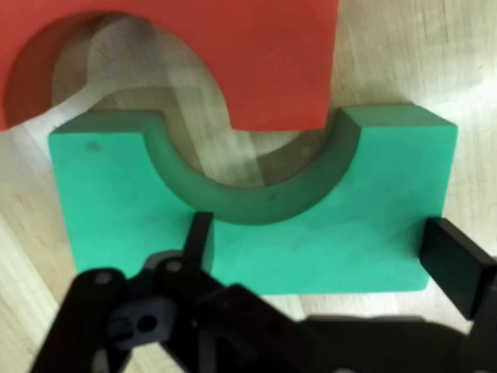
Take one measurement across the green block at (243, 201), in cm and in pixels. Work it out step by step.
Physical size ≈ 15.3 cm
Edges: (62, 205), (444, 197)
Size in the image = √((444 - 62)² + (205 - 197)²) = 382 px
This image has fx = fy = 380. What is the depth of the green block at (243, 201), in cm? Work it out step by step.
Distance = focal length × physical size / size in the image = 380 × 15.3 / 382 = 15.2 cm
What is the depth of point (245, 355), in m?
0.081
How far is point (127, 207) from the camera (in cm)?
15.3
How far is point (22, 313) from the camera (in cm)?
21.8
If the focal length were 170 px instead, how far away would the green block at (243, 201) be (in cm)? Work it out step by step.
Distance = focal length × physical size / size in the image = 170 × 15.3 / 382 = 6.8 cm
